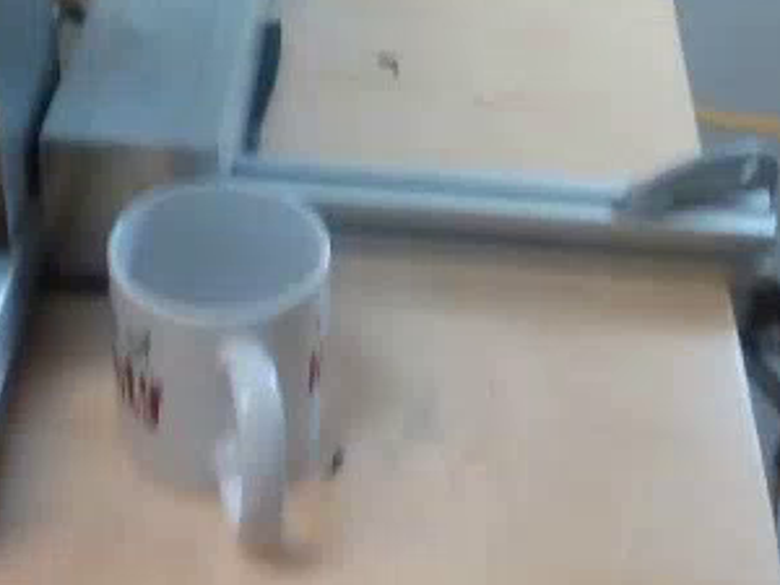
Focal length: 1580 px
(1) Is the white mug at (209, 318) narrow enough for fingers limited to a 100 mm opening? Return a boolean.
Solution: True
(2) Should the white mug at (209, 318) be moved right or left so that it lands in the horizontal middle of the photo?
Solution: right
